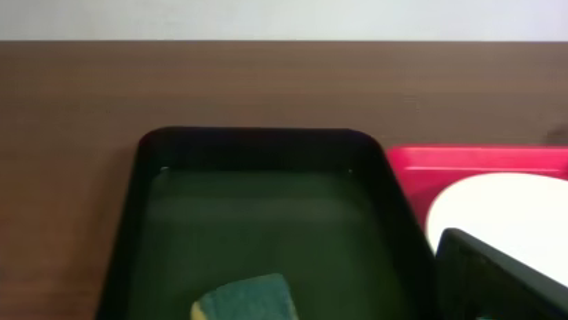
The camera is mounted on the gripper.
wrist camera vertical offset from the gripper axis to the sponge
down by 5.1 in

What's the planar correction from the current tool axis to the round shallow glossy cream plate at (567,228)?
right by 10.0 in and down by 6.1 in

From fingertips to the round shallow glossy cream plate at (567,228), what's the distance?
~13.6 in

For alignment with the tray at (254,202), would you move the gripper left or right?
right

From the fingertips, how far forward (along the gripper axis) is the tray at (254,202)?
~8.0 in

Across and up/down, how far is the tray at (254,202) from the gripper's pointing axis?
right by 1.1 in and down by 5.9 in

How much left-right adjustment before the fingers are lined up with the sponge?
right by 0.6 in

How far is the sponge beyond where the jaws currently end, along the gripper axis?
~3.5 in

